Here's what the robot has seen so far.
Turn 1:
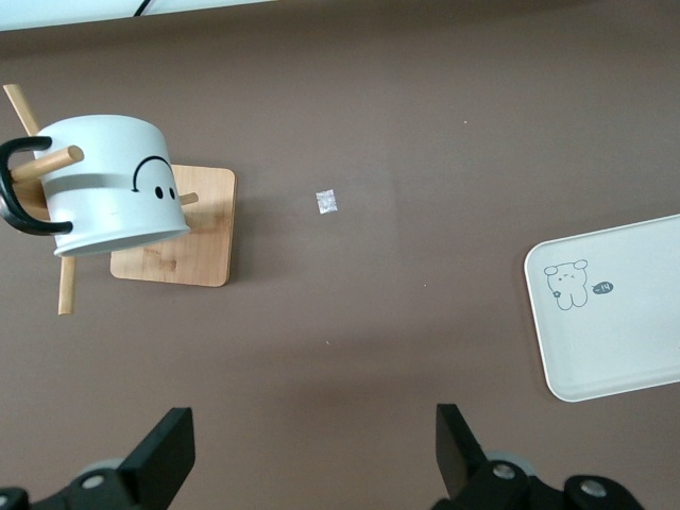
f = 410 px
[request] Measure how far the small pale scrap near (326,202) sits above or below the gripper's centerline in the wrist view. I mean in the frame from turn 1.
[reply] 10.5 cm up
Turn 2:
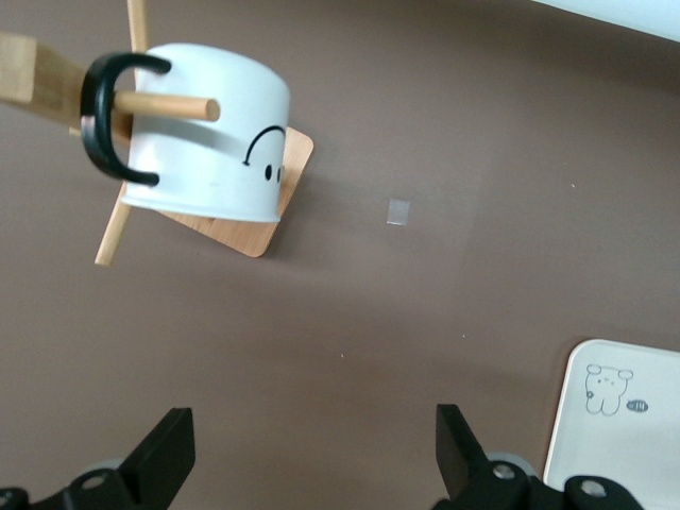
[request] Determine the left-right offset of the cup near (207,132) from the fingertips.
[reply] 6.1 cm left
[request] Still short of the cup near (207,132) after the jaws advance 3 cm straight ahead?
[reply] yep
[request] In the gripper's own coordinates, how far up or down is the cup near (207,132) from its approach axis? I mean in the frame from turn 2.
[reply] 12.4 cm up
